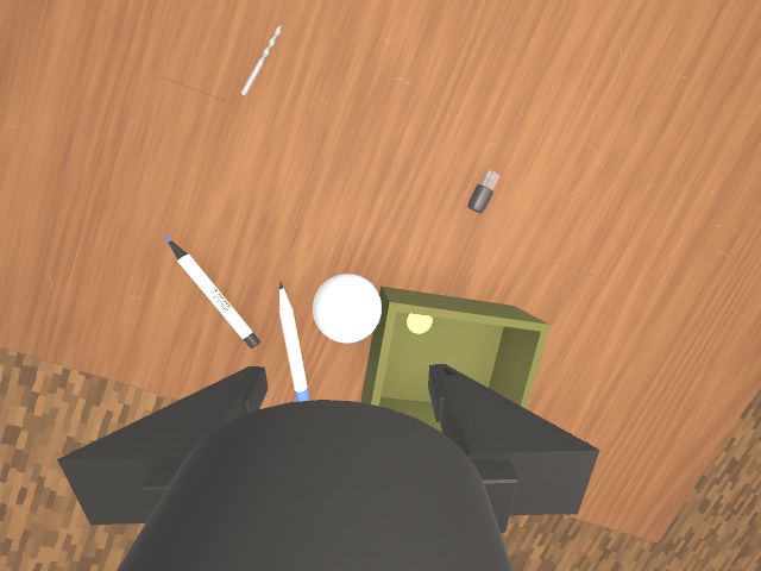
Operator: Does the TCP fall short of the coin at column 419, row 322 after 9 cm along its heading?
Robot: yes
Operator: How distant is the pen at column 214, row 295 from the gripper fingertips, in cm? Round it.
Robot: 21
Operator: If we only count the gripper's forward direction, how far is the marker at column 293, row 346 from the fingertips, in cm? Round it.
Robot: 15
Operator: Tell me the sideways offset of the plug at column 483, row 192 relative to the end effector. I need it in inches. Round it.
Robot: right by 4
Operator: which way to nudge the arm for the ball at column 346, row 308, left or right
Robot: left
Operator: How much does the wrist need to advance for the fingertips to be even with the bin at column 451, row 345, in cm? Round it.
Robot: 18
